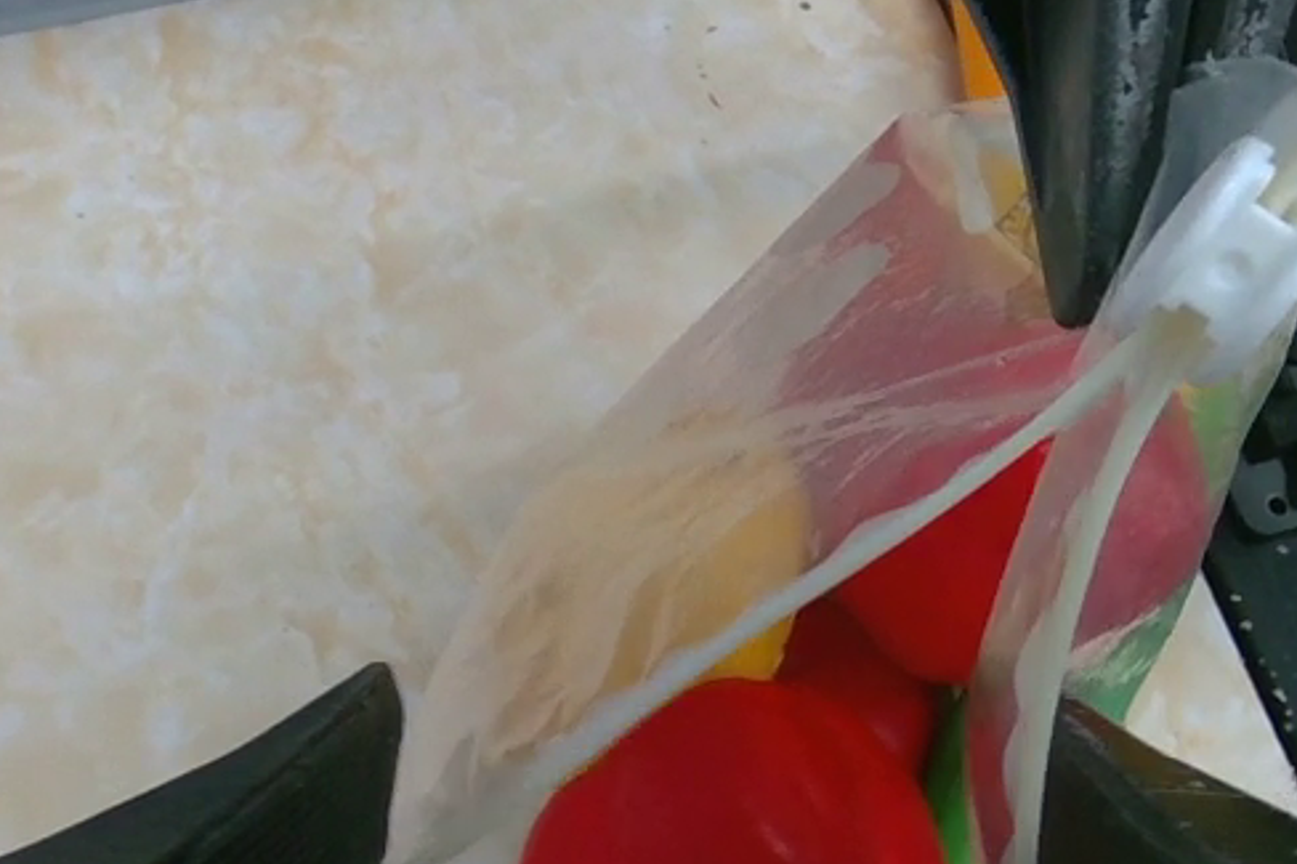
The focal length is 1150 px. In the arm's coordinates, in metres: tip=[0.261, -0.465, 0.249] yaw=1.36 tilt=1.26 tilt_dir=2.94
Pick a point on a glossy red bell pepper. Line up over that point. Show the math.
Glossy red bell pepper: pixel (785, 822)
Where the gripper would land: (695, 753)
Gap right in the picture: about 0.015 m
Gap up in the picture: about -0.011 m
Picture right, in the arm's axes = (cos(yaw), sin(yaw)) = (cos(1.36), sin(1.36)) = (0.209, 0.978)
Picture up, in the arm's axes = (-sin(yaw), cos(yaw)) = (-0.978, 0.209)
Move = gap right * picture right + gap up * picture up = 0.015 * (0.209, 0.978) + (-0.011) * (-0.978, 0.209) = (0.014, 0.012) m
Target = tip + move = (0.261, -0.465) + (0.014, 0.012) = (0.275, -0.453) m
Length of the move = sqrt(0.014^2 + 0.012^2) = 0.018 m
Lined up already (within 0.02 m)? 0.018 < 0.02, so yes
